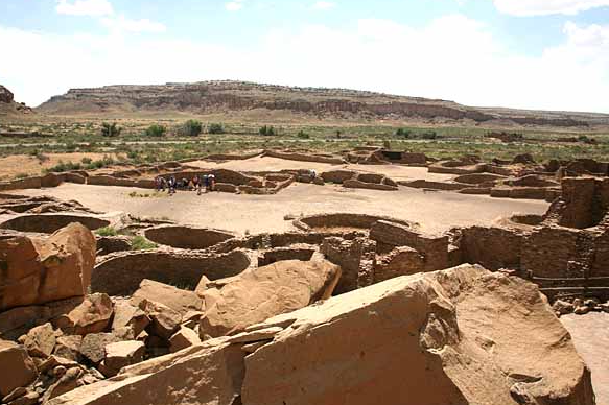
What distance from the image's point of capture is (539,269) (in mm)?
11562

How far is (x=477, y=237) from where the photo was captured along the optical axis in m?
13.3

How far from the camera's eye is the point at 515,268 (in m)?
12.2

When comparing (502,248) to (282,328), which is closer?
(282,328)

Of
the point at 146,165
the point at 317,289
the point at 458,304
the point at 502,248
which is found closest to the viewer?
the point at 458,304

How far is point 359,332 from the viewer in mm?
3922

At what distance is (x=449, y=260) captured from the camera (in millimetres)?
12630

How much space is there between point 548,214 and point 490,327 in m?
10.4

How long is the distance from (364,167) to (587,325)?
105 feet

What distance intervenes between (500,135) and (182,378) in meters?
80.6

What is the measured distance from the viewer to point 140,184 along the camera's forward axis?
29996mm

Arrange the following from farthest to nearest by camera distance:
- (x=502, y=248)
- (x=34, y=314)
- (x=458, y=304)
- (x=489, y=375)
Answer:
(x=502, y=248), (x=34, y=314), (x=458, y=304), (x=489, y=375)

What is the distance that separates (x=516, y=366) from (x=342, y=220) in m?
15.6

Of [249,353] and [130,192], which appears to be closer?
[249,353]

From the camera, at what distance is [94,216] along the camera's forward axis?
17956 mm

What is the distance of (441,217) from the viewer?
73.8 ft

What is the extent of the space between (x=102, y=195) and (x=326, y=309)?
25.1 meters

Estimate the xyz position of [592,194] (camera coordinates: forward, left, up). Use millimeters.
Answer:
(14126, -8320, 227)

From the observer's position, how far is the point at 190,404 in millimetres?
4141

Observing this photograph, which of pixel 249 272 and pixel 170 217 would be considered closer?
pixel 249 272

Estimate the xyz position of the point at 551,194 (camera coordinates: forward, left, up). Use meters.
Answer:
(25.90, -13.06, 0.42)

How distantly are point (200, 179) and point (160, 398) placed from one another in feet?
88.2

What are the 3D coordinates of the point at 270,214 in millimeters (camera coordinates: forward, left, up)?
(22388, 1595, -554)
